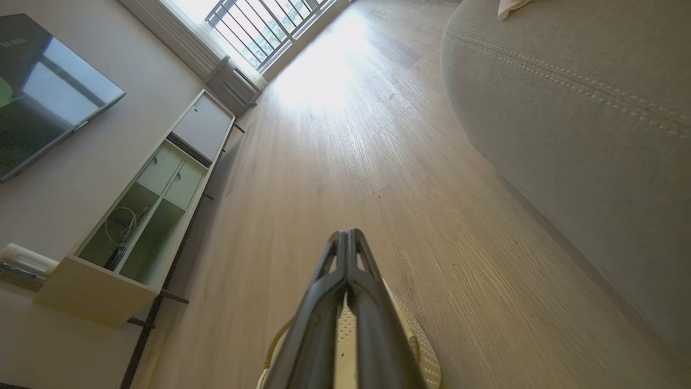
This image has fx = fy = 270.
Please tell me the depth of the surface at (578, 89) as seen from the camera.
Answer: Looks like 18.9 cm.
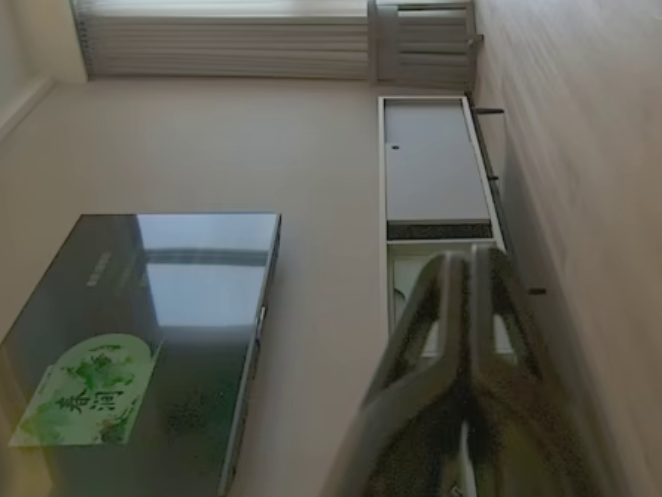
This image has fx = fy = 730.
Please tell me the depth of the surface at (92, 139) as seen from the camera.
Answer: Looks like 360.6 cm.
